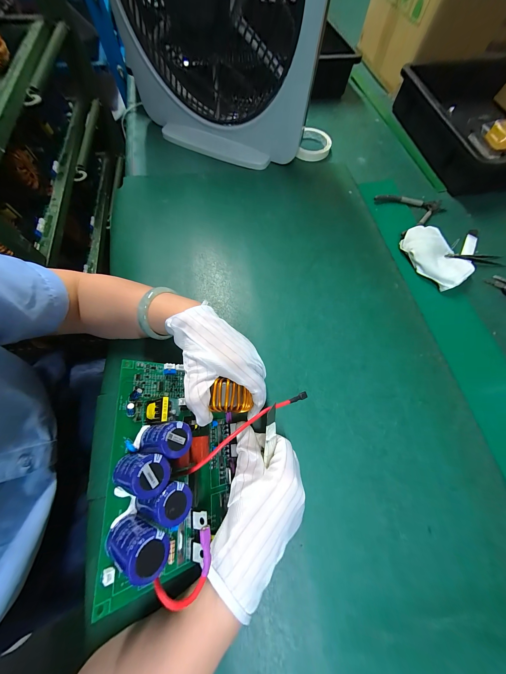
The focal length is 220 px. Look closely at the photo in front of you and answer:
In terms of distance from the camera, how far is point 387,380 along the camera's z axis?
333 mm

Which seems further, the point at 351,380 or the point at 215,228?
the point at 215,228

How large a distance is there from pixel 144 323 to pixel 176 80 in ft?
1.679

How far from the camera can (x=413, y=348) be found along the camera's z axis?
1.154ft

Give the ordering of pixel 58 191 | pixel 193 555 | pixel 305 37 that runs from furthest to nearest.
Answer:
1. pixel 58 191
2. pixel 305 37
3. pixel 193 555

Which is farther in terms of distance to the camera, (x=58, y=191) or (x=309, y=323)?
(x=58, y=191)

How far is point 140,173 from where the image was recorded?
1.498 feet

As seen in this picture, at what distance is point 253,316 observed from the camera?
0.361 meters

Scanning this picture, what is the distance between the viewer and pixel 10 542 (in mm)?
219

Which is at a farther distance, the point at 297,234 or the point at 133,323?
the point at 297,234

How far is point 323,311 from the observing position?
0.372 m

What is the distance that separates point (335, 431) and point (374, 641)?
201 millimetres

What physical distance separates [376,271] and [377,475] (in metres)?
0.329

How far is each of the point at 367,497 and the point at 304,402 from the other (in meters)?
0.133

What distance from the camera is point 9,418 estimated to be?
9.57 inches

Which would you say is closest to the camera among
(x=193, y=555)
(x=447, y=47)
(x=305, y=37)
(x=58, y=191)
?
(x=193, y=555)

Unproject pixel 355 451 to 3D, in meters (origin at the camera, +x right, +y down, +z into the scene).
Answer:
(0.136, 0.152, 0.294)

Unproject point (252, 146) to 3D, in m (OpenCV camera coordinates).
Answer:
(-0.001, -0.411, 0.478)

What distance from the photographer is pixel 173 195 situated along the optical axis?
17.38 inches

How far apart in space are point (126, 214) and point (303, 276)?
34.5 cm

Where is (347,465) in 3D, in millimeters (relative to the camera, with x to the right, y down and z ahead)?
(123, 167, 288)

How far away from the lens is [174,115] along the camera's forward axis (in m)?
0.464

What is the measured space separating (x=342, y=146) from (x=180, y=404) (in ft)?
2.199
